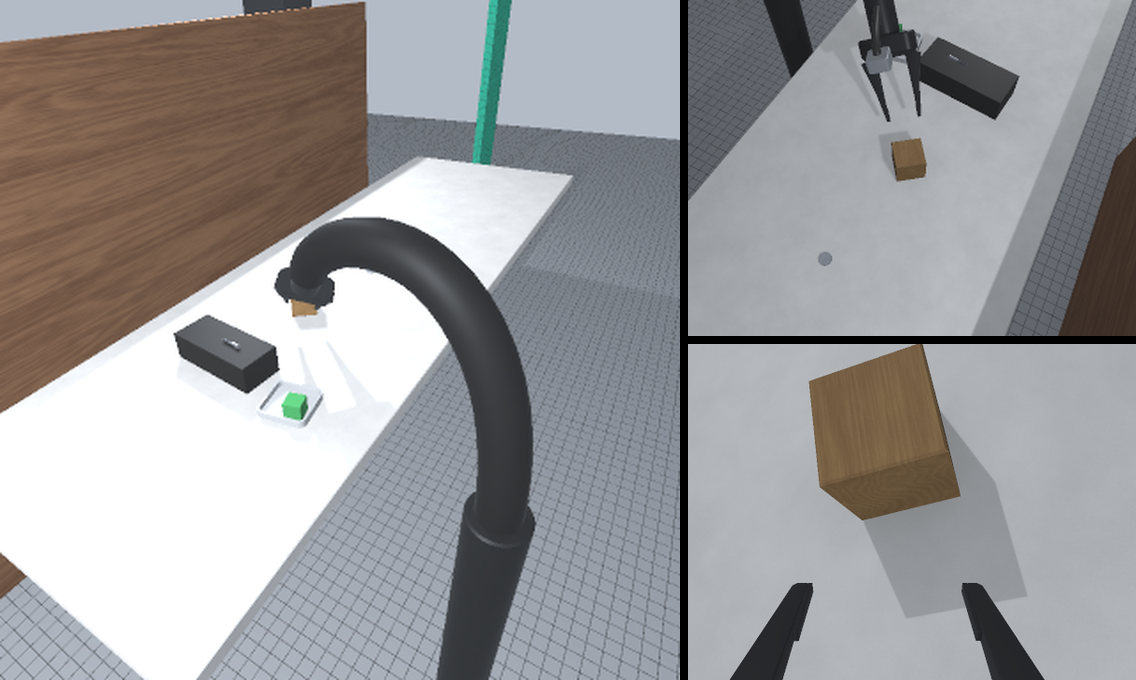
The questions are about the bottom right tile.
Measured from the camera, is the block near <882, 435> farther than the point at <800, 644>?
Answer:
no
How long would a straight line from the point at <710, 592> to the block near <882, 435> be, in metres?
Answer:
Somewhere around 0.145 m.
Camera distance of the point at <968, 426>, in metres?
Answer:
Approximately 0.201 m.
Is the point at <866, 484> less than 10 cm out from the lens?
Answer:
no
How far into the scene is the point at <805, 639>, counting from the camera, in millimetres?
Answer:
That's 186 mm.
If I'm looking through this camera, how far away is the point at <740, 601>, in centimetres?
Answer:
That's 20.0 cm.
